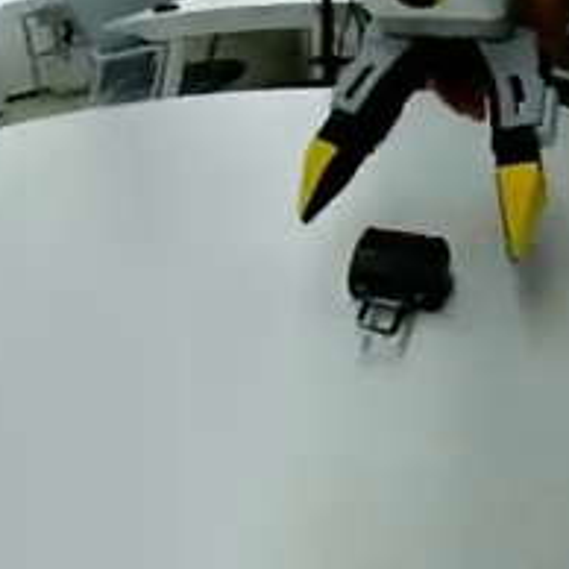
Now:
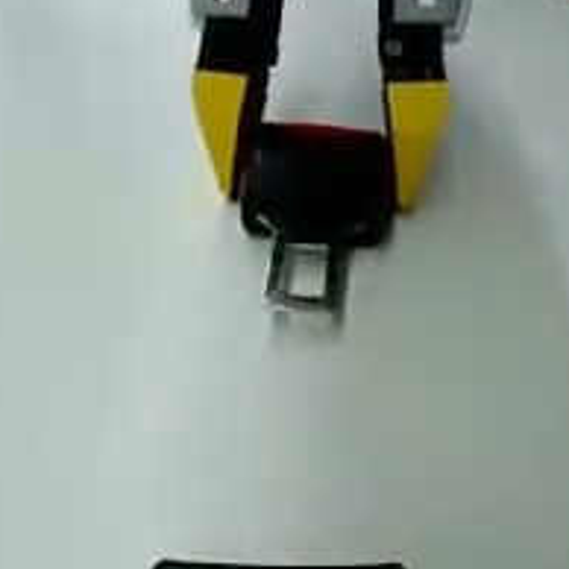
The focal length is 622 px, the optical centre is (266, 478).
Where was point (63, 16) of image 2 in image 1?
[176, 161]
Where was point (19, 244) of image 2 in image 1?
[138, 380]
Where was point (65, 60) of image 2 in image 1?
[179, 209]
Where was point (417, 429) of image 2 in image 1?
[436, 550]
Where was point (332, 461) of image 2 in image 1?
out of view
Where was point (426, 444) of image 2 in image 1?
[441, 561]
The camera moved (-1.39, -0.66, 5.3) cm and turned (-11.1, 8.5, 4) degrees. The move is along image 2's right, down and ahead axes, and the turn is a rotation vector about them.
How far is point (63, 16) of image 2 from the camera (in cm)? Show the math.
Same point in image 1: (176, 161)
Lens distortion: too large to triangulate
Depth ≈ 34.8 cm
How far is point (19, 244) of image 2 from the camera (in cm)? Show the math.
Same point in image 1: (138, 380)
Lens distortion: too large to triangulate
Depth ≈ 20.9 cm
